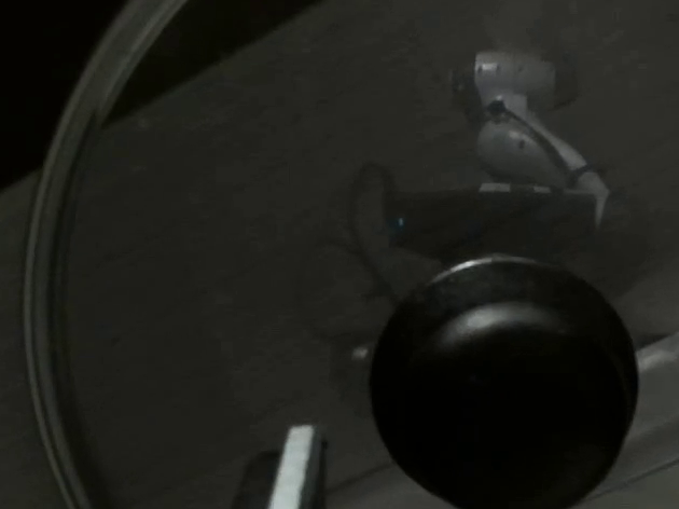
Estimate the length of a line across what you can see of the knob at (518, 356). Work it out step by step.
Real span: about 5.2 cm
Opposite edges: (446, 501), (563, 267)
Span in pixels = sqrt((563 - 446)^2 + (501 - 267)^2) = 262 px
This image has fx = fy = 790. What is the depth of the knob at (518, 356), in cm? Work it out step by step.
Depth = focal length * real span / span in pixels = 790 * 5.2 / 262 = 15.7 cm
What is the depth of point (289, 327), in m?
0.227
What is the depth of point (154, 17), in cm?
20.5
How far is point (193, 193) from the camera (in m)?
0.219
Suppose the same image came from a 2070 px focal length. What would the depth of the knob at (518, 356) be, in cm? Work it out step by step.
Depth = focal length * real span / span in pixels = 2070 * 5.2 / 262 = 41.1 cm
